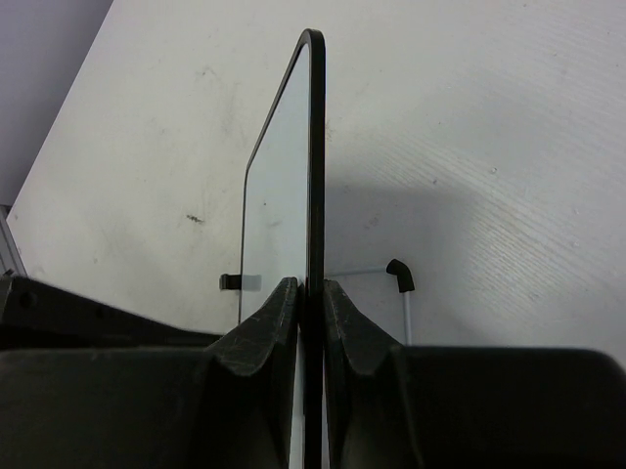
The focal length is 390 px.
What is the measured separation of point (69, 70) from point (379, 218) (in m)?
0.644

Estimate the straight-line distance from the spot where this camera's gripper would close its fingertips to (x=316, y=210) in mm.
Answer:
30

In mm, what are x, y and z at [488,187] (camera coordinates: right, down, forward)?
(118, -31, 254)

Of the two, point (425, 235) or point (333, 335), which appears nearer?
point (333, 335)

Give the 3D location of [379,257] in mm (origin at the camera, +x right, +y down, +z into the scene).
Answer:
(51, 18, 288)

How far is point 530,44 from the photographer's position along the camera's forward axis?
0.253 meters

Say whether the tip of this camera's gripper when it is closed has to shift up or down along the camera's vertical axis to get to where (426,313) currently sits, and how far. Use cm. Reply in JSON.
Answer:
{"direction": "down", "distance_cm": 3.6}

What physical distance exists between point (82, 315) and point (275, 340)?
136mm

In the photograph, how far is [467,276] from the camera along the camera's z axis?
25.3 cm

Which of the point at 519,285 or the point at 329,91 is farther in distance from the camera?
the point at 329,91

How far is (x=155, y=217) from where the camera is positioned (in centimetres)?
44.4

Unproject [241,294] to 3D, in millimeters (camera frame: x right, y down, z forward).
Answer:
(-62, 54, 340)

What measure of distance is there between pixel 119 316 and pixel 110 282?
326mm

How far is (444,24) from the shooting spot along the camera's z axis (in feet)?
0.946

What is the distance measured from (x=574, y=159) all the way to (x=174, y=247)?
366mm

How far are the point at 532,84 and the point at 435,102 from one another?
0.205ft

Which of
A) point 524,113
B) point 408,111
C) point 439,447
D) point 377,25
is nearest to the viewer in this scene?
point 439,447

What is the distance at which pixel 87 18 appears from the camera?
62.3cm

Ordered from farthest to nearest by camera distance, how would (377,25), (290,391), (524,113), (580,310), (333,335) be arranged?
(377,25), (524,113), (580,310), (290,391), (333,335)

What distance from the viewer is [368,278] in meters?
0.290

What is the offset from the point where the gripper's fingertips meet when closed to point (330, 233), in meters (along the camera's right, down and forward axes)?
(0.018, -0.019, 0.165)

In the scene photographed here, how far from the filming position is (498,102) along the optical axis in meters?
0.259

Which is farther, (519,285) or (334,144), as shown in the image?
(334,144)

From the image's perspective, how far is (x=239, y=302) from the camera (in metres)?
0.350

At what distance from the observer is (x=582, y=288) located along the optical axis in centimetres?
21.9

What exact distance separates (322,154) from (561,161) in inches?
6.97

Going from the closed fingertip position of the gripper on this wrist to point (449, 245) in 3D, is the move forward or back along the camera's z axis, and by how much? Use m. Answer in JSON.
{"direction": "forward", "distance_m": 0.113}
